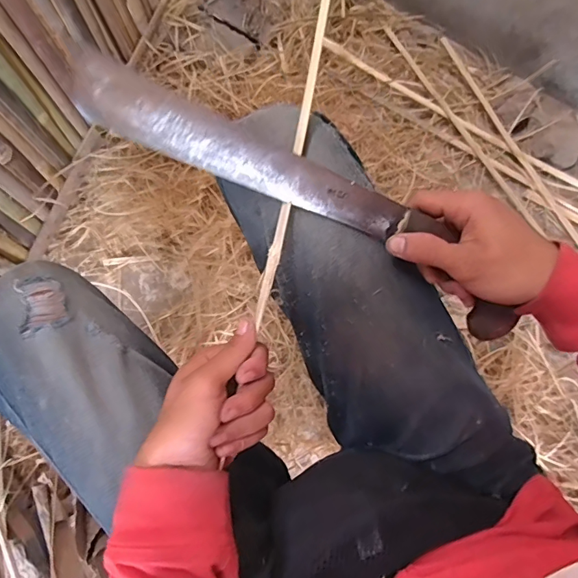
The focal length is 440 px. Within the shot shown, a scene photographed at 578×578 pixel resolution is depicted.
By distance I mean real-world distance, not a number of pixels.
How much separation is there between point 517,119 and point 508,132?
0.033 meters

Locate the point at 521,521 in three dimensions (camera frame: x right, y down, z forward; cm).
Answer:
(19.6, 19.6, 37.3)

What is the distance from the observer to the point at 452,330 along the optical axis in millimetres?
416

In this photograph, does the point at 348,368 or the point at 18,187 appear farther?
the point at 18,187

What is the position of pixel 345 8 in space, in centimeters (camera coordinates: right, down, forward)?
(13.0, -64.6, 102.3)

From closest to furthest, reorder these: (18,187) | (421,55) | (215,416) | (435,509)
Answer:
(215,416) < (435,509) < (18,187) < (421,55)

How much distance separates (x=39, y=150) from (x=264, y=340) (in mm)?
509

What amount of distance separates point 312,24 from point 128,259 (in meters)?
0.666

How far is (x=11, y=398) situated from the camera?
0.382 metres

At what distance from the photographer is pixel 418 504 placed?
14.76 inches

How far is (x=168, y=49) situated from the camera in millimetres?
975

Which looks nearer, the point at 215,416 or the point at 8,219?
the point at 215,416

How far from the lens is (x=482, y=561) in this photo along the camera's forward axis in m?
0.325

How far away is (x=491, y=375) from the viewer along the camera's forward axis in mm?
771

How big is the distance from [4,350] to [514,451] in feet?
1.548

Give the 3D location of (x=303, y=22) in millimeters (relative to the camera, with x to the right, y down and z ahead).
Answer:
(33, -605, 1007)

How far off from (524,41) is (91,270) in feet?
3.316

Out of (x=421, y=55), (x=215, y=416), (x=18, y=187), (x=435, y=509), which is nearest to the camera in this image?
(x=215, y=416)

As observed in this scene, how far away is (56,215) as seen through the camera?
84.1 centimetres

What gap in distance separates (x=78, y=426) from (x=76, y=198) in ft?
2.148

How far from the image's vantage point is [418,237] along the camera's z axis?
0.344 meters

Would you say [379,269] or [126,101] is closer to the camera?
[126,101]

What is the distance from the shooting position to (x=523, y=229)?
1.108ft
